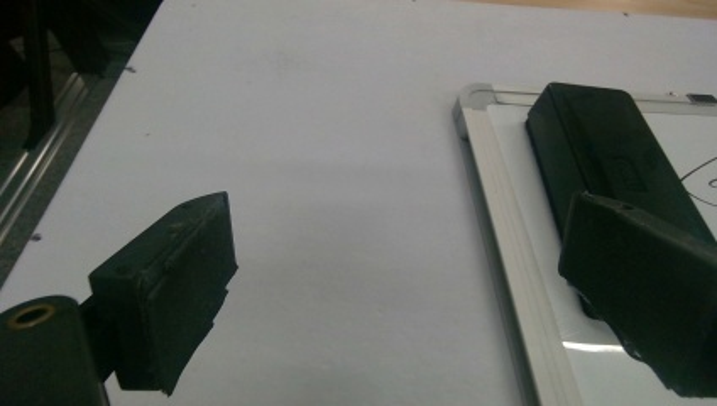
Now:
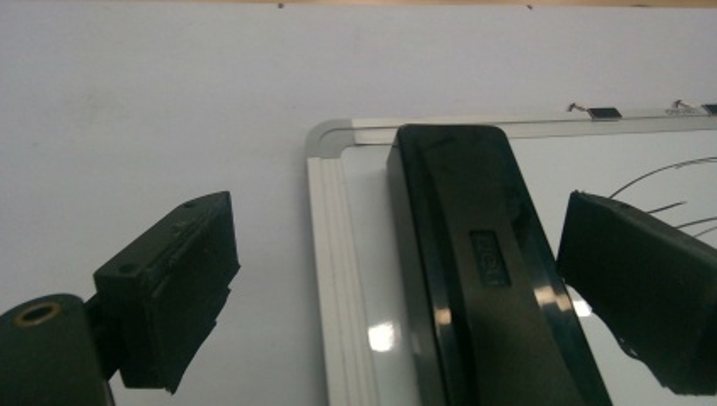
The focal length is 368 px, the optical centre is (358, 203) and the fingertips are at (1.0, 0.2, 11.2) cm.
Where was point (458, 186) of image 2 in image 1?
[599, 126]
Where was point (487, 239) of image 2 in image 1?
[625, 162]
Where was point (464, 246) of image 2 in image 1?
[609, 164]
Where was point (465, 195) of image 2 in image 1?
[606, 132]
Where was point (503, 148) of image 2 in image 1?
[630, 105]
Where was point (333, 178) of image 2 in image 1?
[484, 124]
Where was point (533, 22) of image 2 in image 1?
[630, 27]
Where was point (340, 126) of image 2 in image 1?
[483, 88]
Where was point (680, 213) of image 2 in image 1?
out of view
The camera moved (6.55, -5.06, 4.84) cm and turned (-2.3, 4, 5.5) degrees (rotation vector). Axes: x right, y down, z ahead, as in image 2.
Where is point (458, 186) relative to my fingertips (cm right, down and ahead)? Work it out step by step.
Same point in image 1: (599, 126)
Lens distortion: small
With the camera's turn undone = (599, 126) rotated by (2.3, -4, -5.5) degrees = (557, 93)
Disparity in x = 557 - 458 = 99 px
Pixels from centre = 557 - 358 = 199 px
Depth = (focal length * move right - pixels from centre * move ahead) / disparity = (368 * 6.55 - 199 * 4.84) / 99 = (2410.4 - 963.16) / 99 = 1447.24 / 99 = 14.6 cm
Right of the camera = (x - centre x) * depth / focal length = (458 - 358) * 14.6 / 368 = 4.0 cm
Down from the camera = (y - centre y) * depth / focal length = (186 - 203) * 14.6 / 368 = -0.7 cm
From the fingertips = (right, down, depth) - fingertips = (4.0, -0.7, 14.6) - (1.0, 0.2, 11.2) = (3.0, -0.9, 3.4) cm
Would closing now pinch that exact spot? no
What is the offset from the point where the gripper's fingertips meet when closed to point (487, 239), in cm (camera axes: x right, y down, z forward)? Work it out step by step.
Same point in image 1: (625, 162)
Lens distortion: small
With the camera's turn undone = (625, 162) rotated by (2.3, -4, -5.5) degrees = (584, 126)
Disparity in y = 126 - 239 = -113 px
Pixels from centre = 126 - 203 = -77 px
Depth = (focal length * move down - pixels from centre * move ahead) / disparity = (368 * (-5.06) - (-77) * 4.84) / (-113) = (-1862.08 - (-372.68)) / (-113) = -1489.4 / (-113) = 13.2 cm
Right of the camera = (x - centre x) * depth / focal length = (487 - 358) * 13.2 / 368 = 4.6 cm
Down from the camera = (y - centre y) * depth / focal length = (239 - 203) * 13.2 / 368 = 1.3 cm
From the fingertips = (right, down, depth) - fingertips = (4.6, 1.3, 13.2) - (1.0, 0.2, 11.2) = (3.6, 1.1, 2.0) cm
Would closing now pinch that exact spot? no
